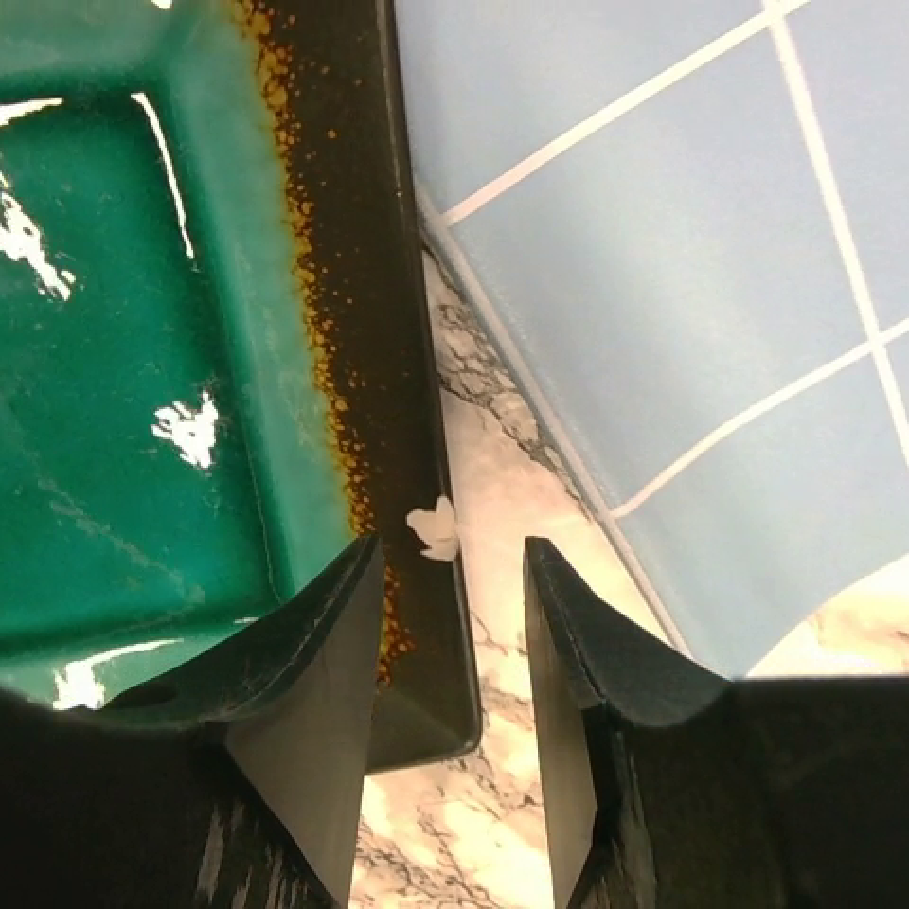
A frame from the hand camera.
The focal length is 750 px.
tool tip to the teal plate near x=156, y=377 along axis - 1.4 in
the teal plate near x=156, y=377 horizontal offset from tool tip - Left 2.5 in
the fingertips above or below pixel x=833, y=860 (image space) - Above
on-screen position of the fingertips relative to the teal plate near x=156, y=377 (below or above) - Below
